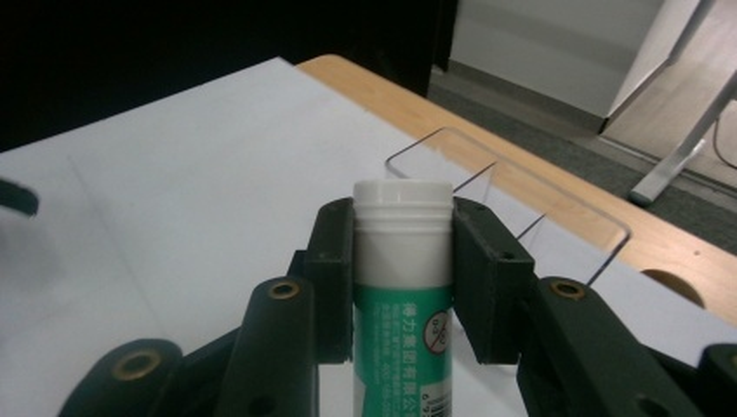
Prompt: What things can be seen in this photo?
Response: A black gripper holding a white and green tube, a clear divided tray, and a wooden table covered with white paper.

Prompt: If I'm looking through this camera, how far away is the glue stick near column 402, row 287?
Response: ~87 mm.

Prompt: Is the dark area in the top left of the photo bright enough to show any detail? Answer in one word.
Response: No

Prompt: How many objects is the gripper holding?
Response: Just one

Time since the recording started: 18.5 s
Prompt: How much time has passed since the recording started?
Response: 18.5 s

